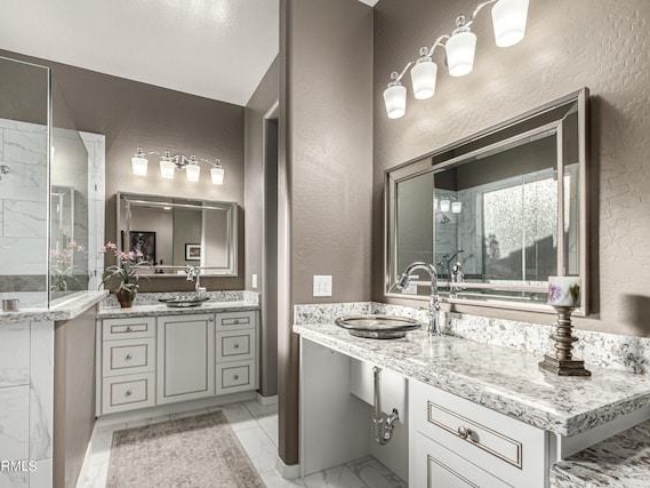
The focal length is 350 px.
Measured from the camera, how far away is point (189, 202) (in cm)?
333

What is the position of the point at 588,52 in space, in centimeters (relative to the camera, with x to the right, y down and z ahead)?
(86, -63, 114)

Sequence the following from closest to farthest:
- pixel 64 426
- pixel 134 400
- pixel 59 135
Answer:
1. pixel 64 426
2. pixel 59 135
3. pixel 134 400

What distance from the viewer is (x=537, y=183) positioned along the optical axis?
1.28 metres

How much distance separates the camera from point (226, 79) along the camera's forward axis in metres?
3.19

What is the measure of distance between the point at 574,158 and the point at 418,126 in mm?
842

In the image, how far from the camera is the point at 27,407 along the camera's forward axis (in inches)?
54.8

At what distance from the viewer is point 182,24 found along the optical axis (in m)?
2.47

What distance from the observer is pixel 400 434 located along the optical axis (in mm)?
1877

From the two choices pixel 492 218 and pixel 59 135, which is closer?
pixel 492 218

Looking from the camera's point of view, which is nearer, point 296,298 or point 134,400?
point 296,298

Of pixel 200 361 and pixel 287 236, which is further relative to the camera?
pixel 200 361

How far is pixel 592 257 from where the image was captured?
3.65 ft

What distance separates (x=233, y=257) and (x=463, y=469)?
2.84 metres

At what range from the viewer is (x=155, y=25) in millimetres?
2482

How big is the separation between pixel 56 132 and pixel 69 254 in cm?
65

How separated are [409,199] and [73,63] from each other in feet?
10.0

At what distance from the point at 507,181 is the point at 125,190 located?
3.05 meters

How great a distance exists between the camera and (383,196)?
2.10 meters

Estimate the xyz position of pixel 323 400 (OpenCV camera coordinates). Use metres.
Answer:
(-0.01, 0.86, 1.92)

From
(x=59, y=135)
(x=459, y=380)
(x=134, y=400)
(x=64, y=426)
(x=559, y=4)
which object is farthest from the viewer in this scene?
(x=134, y=400)

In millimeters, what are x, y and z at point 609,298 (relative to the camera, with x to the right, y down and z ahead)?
(870, 168, 1069)

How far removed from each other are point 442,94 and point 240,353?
2.50 meters
